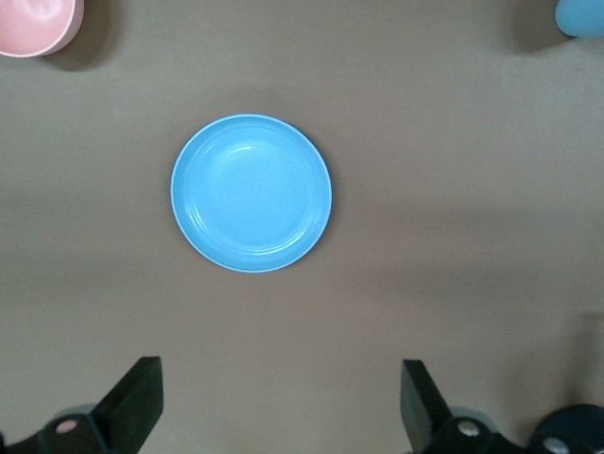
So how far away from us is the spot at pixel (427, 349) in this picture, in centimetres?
57.2 cm, roughly.
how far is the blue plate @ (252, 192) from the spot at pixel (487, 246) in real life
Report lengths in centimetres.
Estimated: 31.7 cm.
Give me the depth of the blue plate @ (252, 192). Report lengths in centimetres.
It's roughly 52.0 cm from the lens.
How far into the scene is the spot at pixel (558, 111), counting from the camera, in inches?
It's roughly 19.2 in from the lens.
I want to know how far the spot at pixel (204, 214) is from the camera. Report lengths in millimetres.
The spot at pixel (204, 214) sits about 528 mm away.
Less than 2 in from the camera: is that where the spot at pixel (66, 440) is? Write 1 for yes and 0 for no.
0
